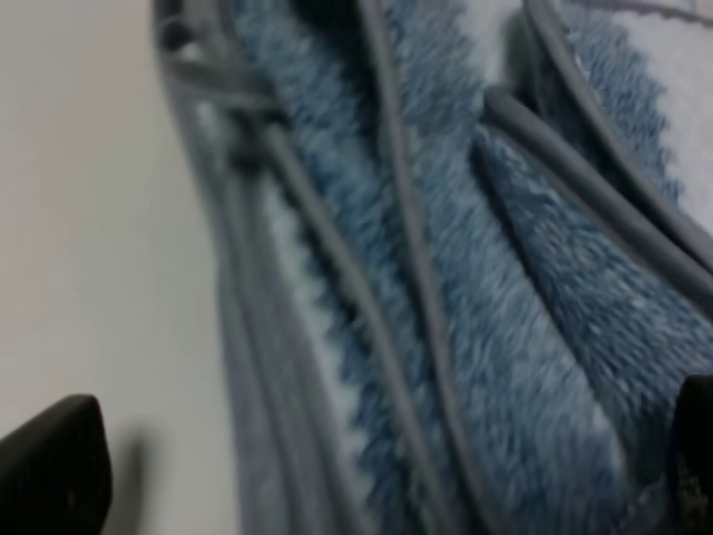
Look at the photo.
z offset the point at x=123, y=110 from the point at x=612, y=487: 0.045 m
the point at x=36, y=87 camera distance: 0.154 m
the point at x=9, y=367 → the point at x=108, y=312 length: 0.021 m
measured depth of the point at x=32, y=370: 0.137 m
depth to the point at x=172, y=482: 0.122 m
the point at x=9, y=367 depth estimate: 0.135 m
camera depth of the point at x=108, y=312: 0.145 m
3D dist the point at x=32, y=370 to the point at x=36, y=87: 0.064 m
